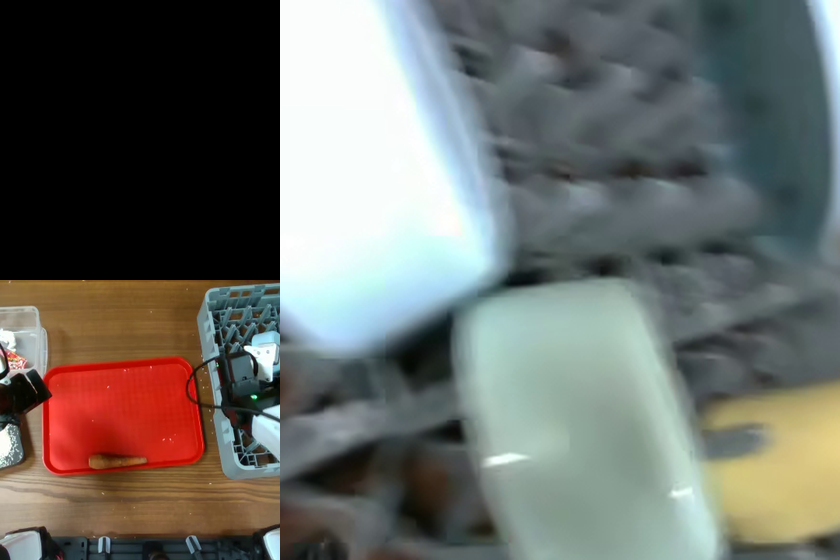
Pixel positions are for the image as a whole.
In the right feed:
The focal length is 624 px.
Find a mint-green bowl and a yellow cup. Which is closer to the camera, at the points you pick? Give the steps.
Mint-green bowl: pixel (583, 451), depth ≈ 16.0 cm
Yellow cup: pixel (823, 461), depth ≈ 28.1 cm
Compare the depths: 16.0 < 28.1
Closer to the camera: mint-green bowl
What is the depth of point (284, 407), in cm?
20.6
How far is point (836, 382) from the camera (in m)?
0.309
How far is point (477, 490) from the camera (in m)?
0.236
